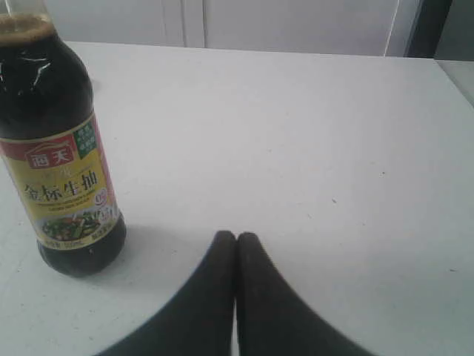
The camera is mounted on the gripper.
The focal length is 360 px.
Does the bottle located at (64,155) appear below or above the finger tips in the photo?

above

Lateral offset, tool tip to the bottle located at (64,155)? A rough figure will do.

left: 10 centimeters

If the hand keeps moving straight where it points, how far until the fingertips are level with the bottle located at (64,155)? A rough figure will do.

about 11 centimeters

